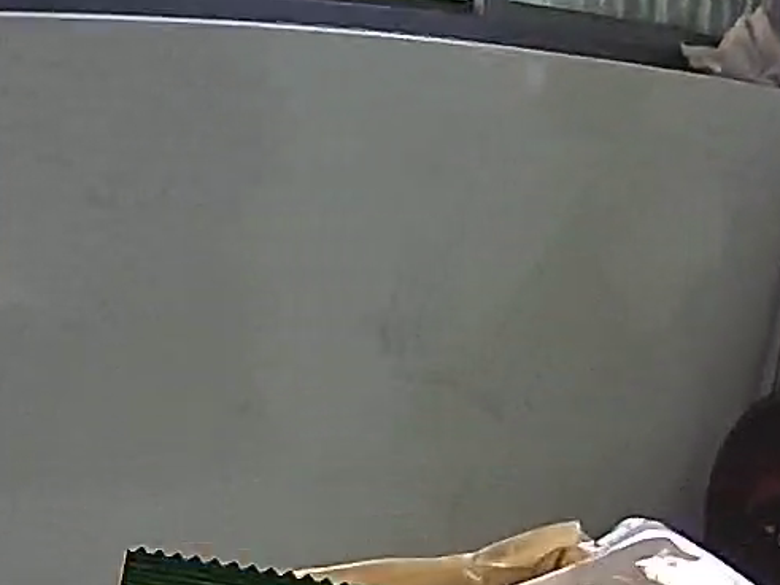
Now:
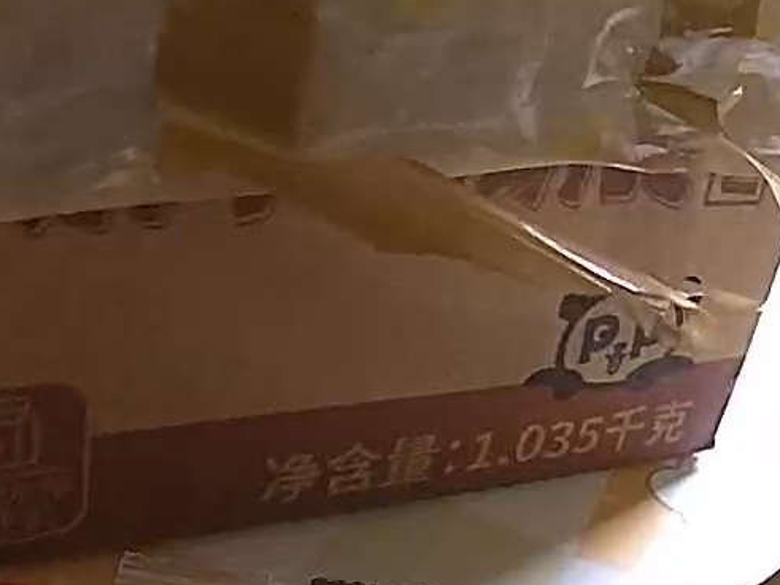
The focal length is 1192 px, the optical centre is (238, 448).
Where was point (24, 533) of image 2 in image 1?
out of view
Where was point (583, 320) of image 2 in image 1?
out of view
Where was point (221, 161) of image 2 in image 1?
out of view
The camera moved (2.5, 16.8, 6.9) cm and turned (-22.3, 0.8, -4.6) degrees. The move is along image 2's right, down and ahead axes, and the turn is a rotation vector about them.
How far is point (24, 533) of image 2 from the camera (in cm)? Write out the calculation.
Match in image 1: out of view, so can't triangulate
Depth by eye ≈ 26.4 cm
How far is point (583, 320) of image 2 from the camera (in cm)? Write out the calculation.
Match in image 1: out of view, so can't triangulate
Depth by eye ≈ 28.2 cm
